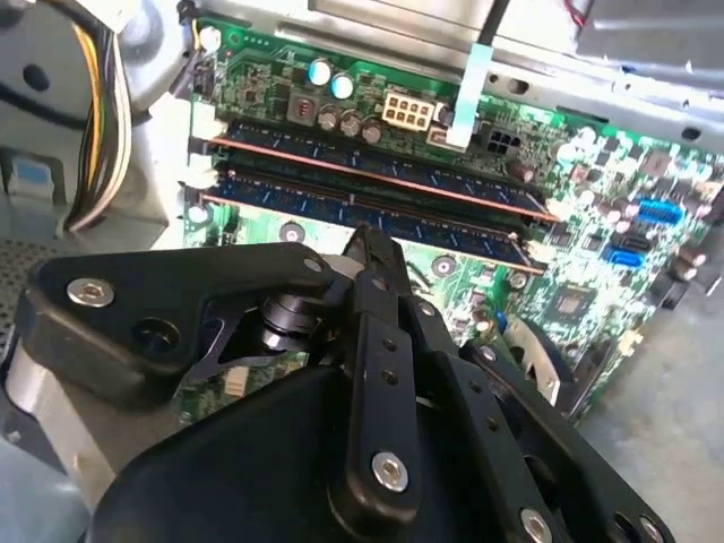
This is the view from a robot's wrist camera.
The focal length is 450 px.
The camera is separated from pixel (708, 241) by 21.3 cm.
The camera is separated from pixel (182, 180) by 20.5 cm.
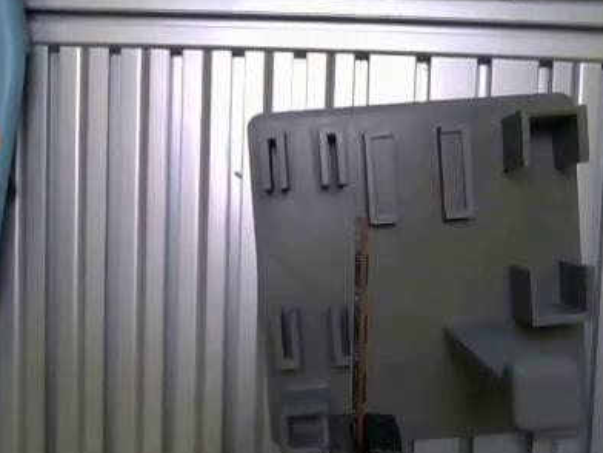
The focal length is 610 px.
The camera is separated from pixel (243, 432) by 39.6 cm.
The camera is separated from the grey holder plate seen at (428, 288) by 38.6 cm.
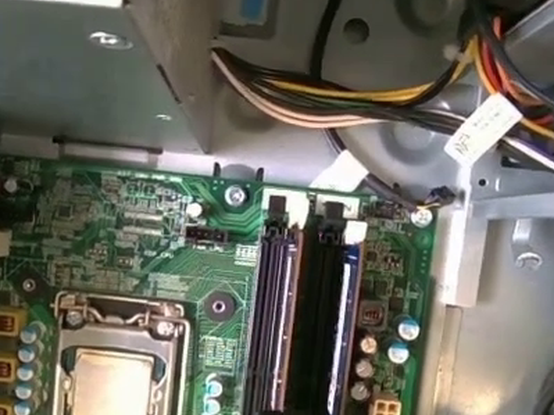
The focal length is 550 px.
The camera is separated from the green motherboard seen at (128, 221) by 21.0 cm.
The camera is separated from the silver processor socket seen at (111, 389) by 20.2 cm.
